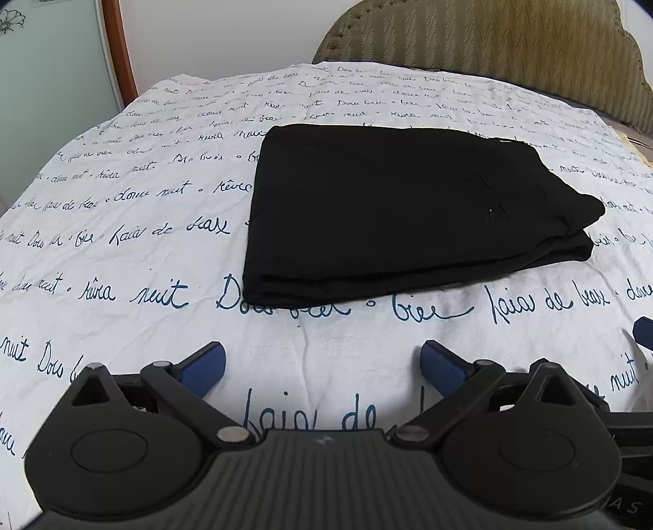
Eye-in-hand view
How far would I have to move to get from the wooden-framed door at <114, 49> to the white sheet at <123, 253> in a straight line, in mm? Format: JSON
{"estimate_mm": 1334}
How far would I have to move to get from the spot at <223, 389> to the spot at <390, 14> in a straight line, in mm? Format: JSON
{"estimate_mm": 1188}
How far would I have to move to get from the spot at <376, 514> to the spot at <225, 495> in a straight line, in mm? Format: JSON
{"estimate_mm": 26}
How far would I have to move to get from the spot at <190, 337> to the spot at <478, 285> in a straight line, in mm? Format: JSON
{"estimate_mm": 170}
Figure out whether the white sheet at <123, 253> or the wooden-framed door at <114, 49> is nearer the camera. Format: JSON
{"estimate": "white sheet"}
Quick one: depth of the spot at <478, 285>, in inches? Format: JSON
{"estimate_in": 6.8}
